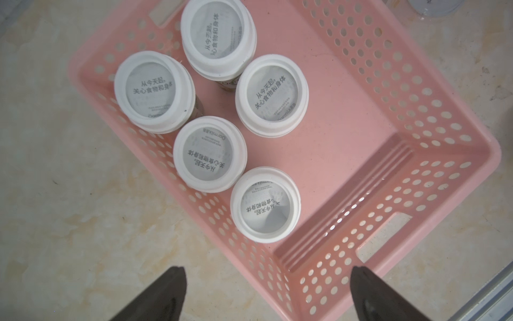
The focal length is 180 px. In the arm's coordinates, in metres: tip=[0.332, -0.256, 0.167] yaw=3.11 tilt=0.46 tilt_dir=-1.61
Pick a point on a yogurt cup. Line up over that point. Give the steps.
Yogurt cup: pixel (266, 198)
Where the gripper would land: (261, 220)
Gap right in the picture ~ 0.005 m
Gap up in the picture ~ 0.020 m
Picture right, in the arm's axes = (cos(yaw), sin(yaw)) = (cos(3.11), sin(3.11)) = (-1.000, 0.032)
Picture up, in the arm's axes = (-sin(yaw), cos(yaw)) = (-0.032, -1.000)
Move = gap right * picture right + gap up * picture up = 0.005 * (-1.000, 0.032) + 0.020 * (-0.032, -1.000) = (-0.006, -0.020) m
Goal = tip + move = (0.332, -0.256) + (-0.006, -0.020) = (0.326, -0.276) m
Distance to move = sqrt((-0.006)**2 + (-0.020)**2) = 0.021 m
Lined up before the move (within 0.02 m)? 0.021 >= 0.02, so no
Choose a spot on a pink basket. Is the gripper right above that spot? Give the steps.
Pink basket: pixel (389, 148)
Where the gripper would land: (261, 220)
Gap right in the picture ~ 0.171 m
Gap up in the picture ~ 0.073 m
Picture right, in the arm's axes = (cos(yaw), sin(yaw)) = (cos(3.11), sin(3.11)) = (-1.000, 0.032)
Picture up, in the arm's axes = (-sin(yaw), cos(yaw)) = (-0.032, -1.000)
Move = gap right * picture right + gap up * picture up = 0.171 * (-1.000, 0.032) + 0.073 * (-0.032, -1.000) = (-0.173, -0.068) m
Goal = tip + move = (0.332, -0.256) + (-0.173, -0.068) = (0.159, -0.324) m
Distance to move = sqrt((-0.173)**2 + (-0.068)**2) = 0.186 m
Lined up (within 0.02 m)? 0.186 >= 0.02, so no
